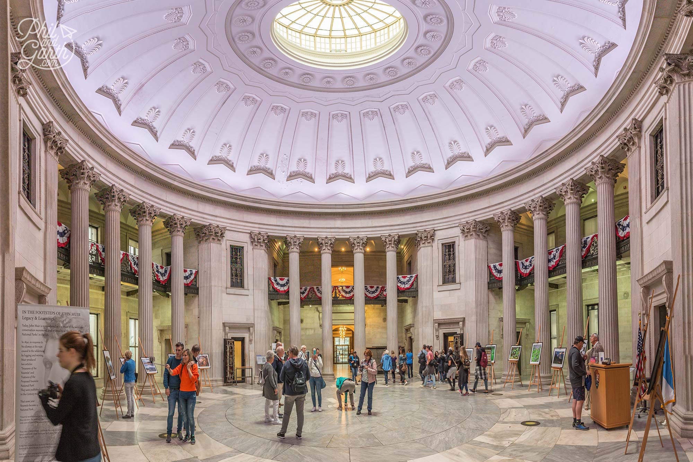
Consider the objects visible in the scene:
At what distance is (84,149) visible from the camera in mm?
19719

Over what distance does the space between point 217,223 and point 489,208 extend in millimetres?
14301

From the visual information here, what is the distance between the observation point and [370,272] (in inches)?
1574

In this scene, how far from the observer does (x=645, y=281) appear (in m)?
15.0

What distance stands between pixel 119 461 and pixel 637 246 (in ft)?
49.5

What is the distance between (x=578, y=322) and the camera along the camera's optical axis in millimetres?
21625

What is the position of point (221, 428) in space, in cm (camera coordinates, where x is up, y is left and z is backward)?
(-472, 297, -1313)

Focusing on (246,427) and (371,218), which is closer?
(246,427)

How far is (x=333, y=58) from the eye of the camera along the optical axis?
26469 millimetres

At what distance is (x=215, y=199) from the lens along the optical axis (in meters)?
29.0

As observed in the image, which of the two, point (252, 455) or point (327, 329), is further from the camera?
point (327, 329)

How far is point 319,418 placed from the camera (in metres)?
14.3

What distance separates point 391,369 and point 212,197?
12.6 metres

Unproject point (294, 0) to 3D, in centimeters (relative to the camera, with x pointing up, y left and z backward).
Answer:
(920, 210, -2200)

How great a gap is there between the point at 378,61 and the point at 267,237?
38.5 feet

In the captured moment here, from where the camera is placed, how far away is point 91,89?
2123 cm

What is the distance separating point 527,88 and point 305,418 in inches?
706

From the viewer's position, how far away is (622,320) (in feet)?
84.8

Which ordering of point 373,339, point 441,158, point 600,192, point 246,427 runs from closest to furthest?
point 246,427, point 600,192, point 441,158, point 373,339

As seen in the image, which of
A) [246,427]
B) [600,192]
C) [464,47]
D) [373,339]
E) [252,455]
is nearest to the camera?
[252,455]

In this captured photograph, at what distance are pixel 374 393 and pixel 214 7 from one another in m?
16.0

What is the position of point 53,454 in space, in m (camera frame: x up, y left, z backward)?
(-2.73, 3.58, -6.72)

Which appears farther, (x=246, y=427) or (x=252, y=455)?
(x=246, y=427)
